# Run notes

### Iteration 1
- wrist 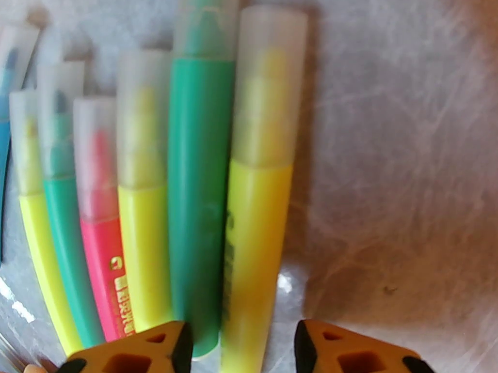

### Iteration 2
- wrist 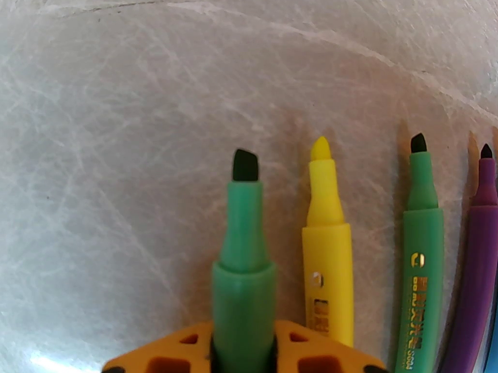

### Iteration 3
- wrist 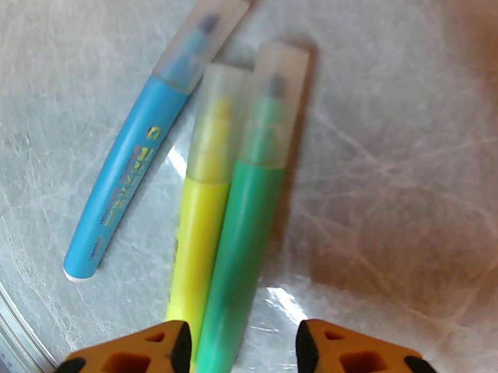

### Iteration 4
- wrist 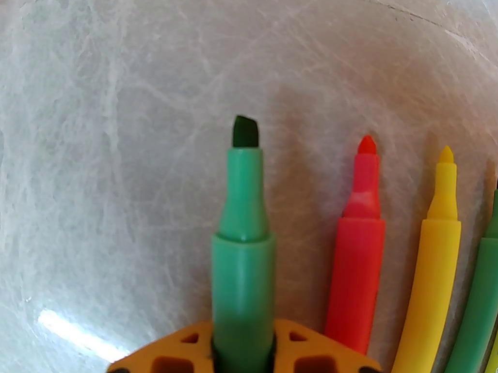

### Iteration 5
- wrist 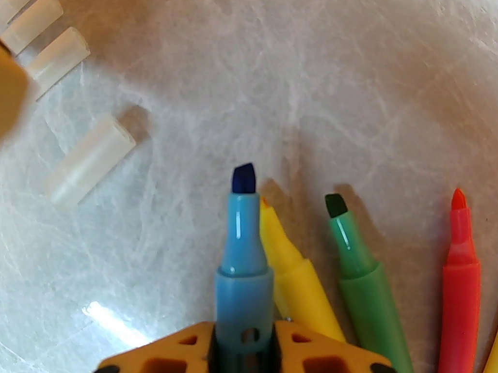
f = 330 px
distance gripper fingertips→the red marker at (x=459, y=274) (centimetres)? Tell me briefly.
Estimated at 7.5 centimetres.
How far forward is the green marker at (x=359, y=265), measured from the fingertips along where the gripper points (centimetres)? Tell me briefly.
Roughly 0.8 centimetres ahead of the tips.
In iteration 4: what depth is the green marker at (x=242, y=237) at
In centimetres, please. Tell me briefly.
6.9 centimetres from the camera.
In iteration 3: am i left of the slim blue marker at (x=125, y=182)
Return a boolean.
false
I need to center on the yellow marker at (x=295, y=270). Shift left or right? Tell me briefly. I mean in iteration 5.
Right!
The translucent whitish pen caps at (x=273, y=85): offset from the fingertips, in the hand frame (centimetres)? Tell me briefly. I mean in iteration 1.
It's 0.6 centimetres to the right, 6.7 centimetres up and 1.3 centimetres forward.
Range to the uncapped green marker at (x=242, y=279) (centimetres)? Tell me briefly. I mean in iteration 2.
The camera is 6.6 centimetres from the uncapped green marker at (x=242, y=279).
